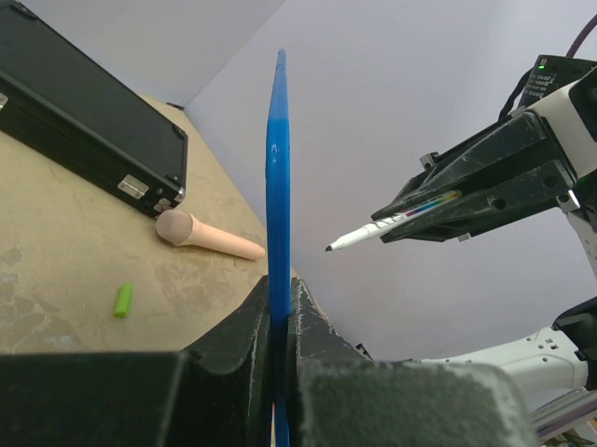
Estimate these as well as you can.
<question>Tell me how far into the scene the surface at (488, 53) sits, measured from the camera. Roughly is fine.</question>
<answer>0.72 metres</answer>
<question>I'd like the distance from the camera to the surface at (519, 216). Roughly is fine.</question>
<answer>0.27 metres</answer>
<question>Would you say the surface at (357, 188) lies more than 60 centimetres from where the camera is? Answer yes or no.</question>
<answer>Yes</answer>
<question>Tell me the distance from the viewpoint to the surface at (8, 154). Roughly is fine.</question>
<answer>0.39 metres</answer>
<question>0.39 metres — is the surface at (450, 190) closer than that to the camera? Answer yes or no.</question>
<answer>Yes</answer>
